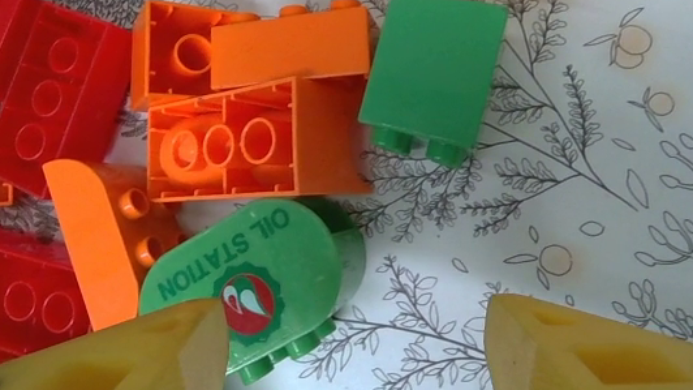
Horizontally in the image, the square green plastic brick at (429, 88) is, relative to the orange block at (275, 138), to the right.
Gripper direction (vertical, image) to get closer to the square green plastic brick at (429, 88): up.
